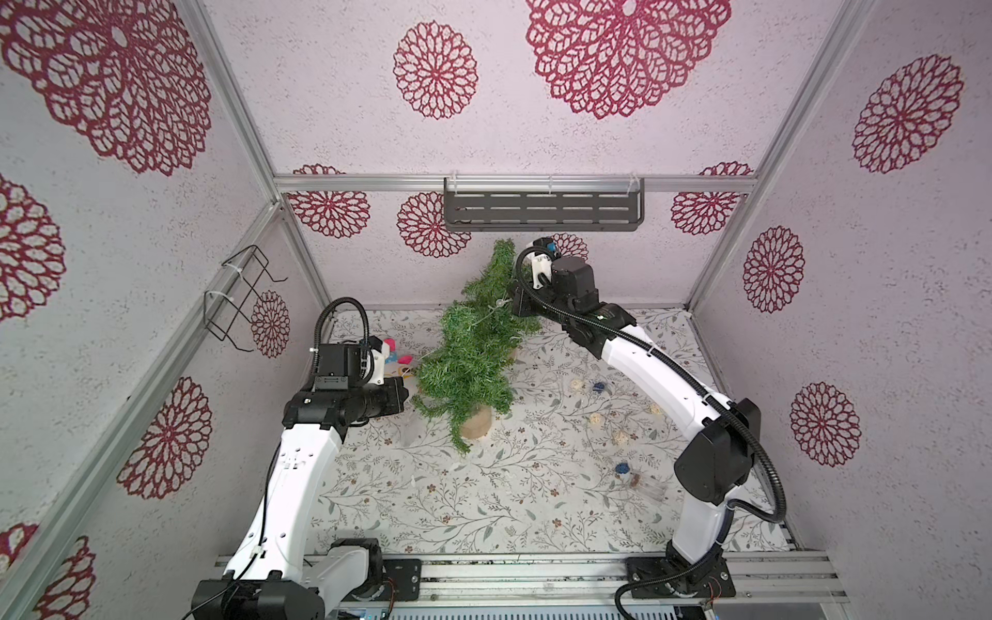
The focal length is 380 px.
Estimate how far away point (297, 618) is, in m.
0.389
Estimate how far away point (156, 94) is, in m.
0.639
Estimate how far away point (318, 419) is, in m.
0.520
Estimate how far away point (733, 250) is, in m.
1.080
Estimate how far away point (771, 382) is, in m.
0.935
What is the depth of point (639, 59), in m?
0.770
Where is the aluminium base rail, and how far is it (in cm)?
(580, 581), 76.7 cm
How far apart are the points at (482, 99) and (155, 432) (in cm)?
87.7
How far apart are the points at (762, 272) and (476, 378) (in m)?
0.794
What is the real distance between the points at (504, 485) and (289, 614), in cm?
55.4
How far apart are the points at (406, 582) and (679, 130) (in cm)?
112.6
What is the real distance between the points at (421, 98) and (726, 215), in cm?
83.3
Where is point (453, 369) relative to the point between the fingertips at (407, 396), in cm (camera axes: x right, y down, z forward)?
9.7, -5.6, -3.7
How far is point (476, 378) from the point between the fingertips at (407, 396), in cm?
15.9
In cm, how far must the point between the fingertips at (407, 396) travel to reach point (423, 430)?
21.0
